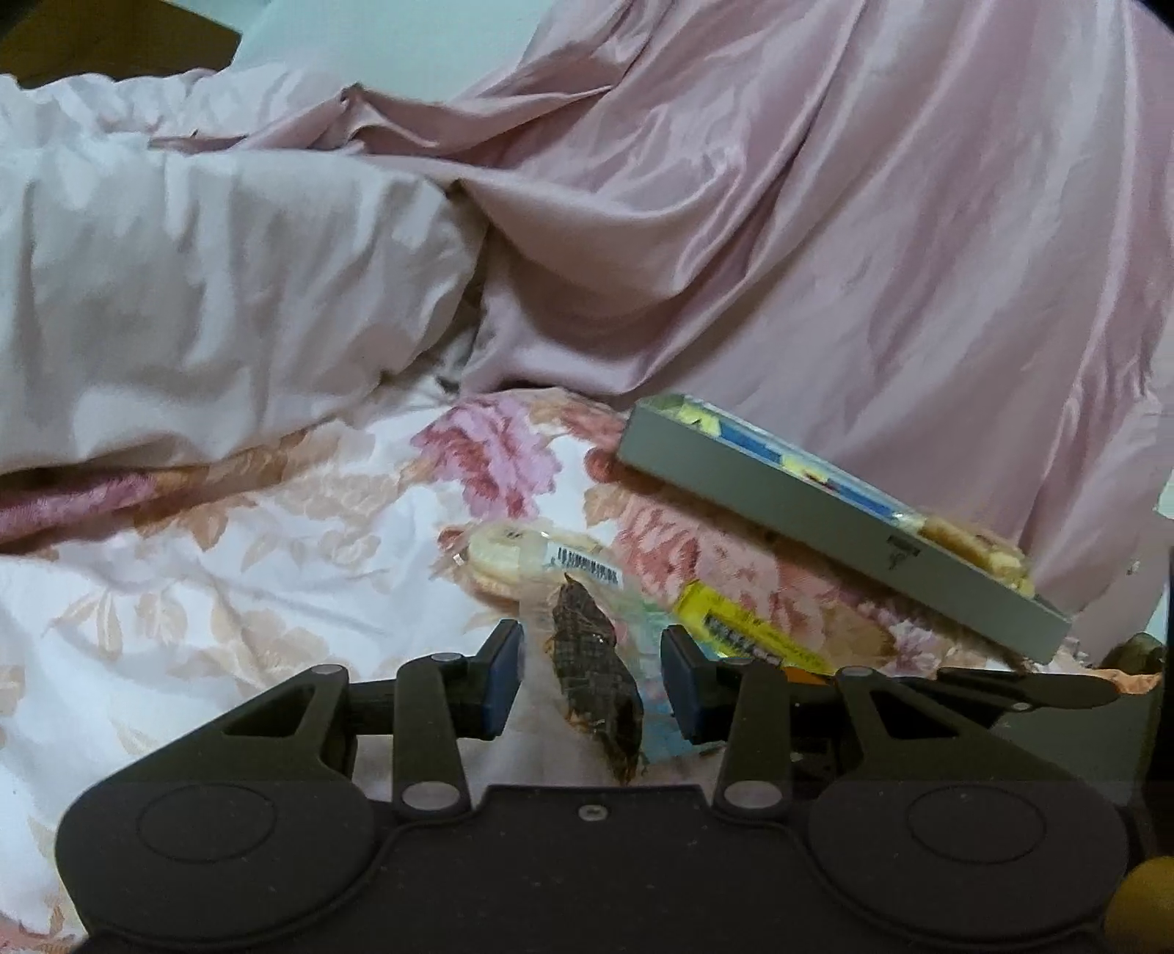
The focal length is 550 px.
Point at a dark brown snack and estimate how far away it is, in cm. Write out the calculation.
Location: (596, 684)
Edges: (563, 692), (627, 669)
Size in the image = √((627 - 563)² + (692 - 669)²) = 68 px
True size ≈ 1.7 cm
Distance from the camera = focal length · true size / size in the image = 550 · 1.7 / 68 = 13.8 cm
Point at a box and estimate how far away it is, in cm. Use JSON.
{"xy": [727, 468], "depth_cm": 30.8}
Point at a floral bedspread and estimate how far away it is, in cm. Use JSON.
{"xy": [156, 601], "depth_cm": 14.6}
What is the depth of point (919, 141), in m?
0.520
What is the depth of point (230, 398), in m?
0.221
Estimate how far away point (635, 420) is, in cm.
31.8
